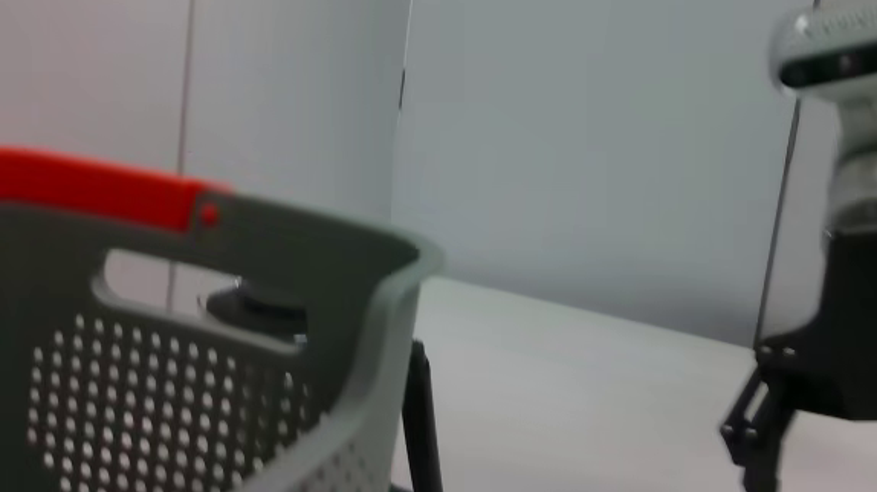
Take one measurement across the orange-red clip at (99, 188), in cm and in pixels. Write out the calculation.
Real span ~ 2.4 cm
Edges: (95, 214), (105, 162)
Apparent span = sqrt((105 - 95)**2 + (214 - 162)**2) = 53 px
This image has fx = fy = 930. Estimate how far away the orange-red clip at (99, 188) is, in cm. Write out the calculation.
Distance = focal length * real span / apparent span = 930 * 2.4 / 53 = 42.1 cm
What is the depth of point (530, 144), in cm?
93.4
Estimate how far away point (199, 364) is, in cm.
41.2
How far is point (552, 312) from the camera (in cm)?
89.4
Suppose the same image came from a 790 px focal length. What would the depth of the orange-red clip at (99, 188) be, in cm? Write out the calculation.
Distance = focal length * real span / apparent span = 790 * 2.4 / 53 = 35.8 cm
